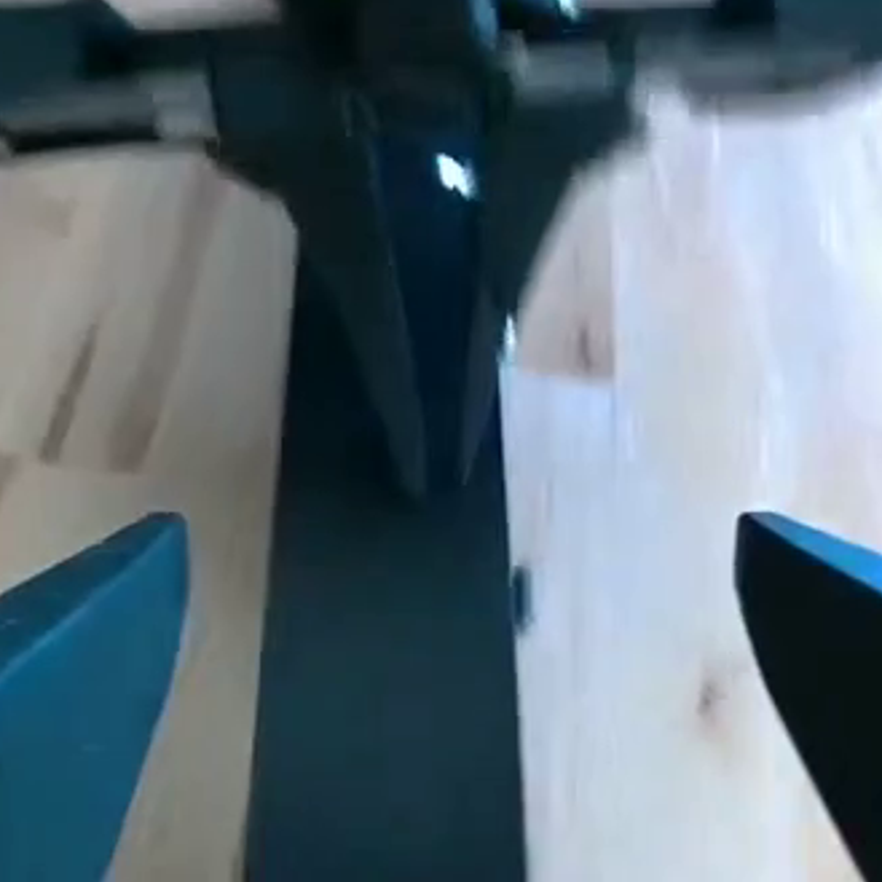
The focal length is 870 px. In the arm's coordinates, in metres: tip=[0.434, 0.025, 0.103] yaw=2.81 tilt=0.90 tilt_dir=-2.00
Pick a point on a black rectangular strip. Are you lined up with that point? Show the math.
Black rectangular strip: pixel (384, 754)
Going straight down, the gripper lands at: (383, 716)
Error right in the image ≈ 0.001 m
Error up in the image ≈ -0.008 m
Image right, in the arm's axes = (cos(yaw), sin(yaw)) = (cos(2.81), sin(2.81)) = (-0.946, 0.326)
Image up, in the arm's axes = (-sin(yaw), cos(yaw)) = (-0.326, -0.946)
Move = error right * image right + error up * image up = 0.001 * (-0.946, 0.326) + (-0.008) * (-0.326, -0.946) = (0.002, 0.008) m
Target = tip + move = (0.434, 0.025) + (0.002, 0.008) = (0.436, 0.033) m
Length of the move = sqrt(0.002^2 + 0.008^2) = 0.008 m
Lined up (within 0.02 m)? 0.008 < 0.02, so yes
